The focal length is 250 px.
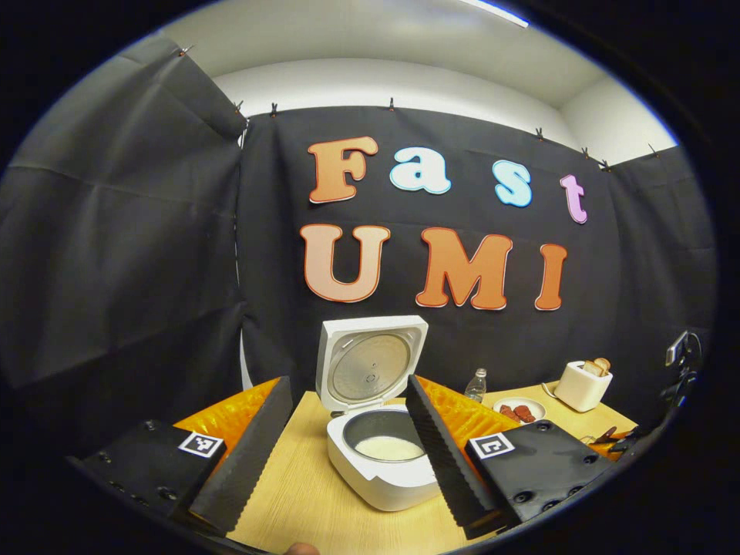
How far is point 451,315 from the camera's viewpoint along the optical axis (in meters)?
0.861

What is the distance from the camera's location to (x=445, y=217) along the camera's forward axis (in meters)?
0.876

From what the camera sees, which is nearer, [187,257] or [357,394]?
[357,394]

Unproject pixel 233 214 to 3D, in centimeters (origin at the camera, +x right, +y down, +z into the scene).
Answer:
(-57.1, -30.5, 89.4)

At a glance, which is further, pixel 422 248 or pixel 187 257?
pixel 422 248

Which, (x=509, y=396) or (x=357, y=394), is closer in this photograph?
(x=357, y=394)

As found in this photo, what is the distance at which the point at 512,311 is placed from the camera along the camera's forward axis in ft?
2.749

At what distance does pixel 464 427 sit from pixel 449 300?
81.9 cm

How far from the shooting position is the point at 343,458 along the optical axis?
13.44 inches

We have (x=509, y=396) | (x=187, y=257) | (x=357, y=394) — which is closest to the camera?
(x=357, y=394)

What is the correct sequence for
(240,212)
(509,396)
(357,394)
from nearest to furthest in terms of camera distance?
(357,394), (509,396), (240,212)

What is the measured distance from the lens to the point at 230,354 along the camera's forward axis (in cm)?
81.9

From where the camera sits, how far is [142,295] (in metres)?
0.418

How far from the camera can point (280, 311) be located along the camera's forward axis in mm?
974

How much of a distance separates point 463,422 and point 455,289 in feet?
2.665

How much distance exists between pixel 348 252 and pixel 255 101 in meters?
1.097

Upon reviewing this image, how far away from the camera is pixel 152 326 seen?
1.450 feet

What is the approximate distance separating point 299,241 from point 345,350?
0.660 metres

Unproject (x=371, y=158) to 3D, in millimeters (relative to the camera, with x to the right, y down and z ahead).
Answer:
(18, -555, 907)

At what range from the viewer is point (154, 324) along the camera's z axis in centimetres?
45.1

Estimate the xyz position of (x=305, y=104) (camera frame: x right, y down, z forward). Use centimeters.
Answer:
(-30.4, -101.9, 94.3)

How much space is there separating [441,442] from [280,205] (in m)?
1.056

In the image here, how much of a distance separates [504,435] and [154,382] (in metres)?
0.749
